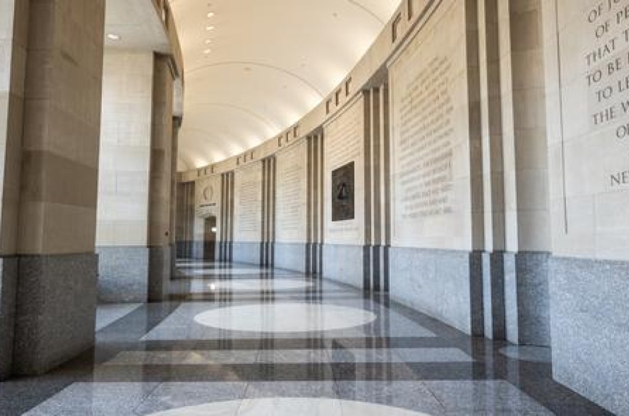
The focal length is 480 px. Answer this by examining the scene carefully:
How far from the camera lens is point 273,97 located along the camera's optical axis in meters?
17.5

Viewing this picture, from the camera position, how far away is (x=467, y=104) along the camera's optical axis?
6.12m

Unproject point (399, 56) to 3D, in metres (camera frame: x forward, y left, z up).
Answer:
(8.85, -1.57, 2.81)

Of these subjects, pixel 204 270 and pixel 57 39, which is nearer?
pixel 57 39

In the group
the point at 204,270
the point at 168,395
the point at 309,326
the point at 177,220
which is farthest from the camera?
the point at 177,220

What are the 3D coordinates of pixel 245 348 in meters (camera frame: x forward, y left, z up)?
(4.95, 0.72, -1.46)

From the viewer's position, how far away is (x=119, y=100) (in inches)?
347

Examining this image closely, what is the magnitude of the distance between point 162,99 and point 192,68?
20.1 ft

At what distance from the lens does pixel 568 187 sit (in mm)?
3725

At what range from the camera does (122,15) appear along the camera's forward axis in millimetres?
7613

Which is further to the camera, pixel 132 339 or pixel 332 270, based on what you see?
pixel 332 270

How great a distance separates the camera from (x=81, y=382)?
3.75 meters

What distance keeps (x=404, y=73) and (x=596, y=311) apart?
6.15 meters

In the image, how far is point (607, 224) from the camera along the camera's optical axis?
3.26 meters

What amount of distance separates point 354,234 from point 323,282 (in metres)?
1.73

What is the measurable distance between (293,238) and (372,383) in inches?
532

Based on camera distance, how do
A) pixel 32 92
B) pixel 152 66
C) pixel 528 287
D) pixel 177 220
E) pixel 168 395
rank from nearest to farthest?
pixel 168 395 → pixel 32 92 → pixel 528 287 → pixel 152 66 → pixel 177 220

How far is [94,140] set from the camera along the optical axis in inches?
203

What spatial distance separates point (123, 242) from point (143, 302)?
1162 millimetres

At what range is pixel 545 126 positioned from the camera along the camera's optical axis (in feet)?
17.6

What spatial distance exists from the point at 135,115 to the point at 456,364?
717 centimetres

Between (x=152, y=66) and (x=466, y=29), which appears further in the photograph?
(x=152, y=66)

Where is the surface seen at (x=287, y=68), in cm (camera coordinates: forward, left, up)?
(1487, 85, 436)
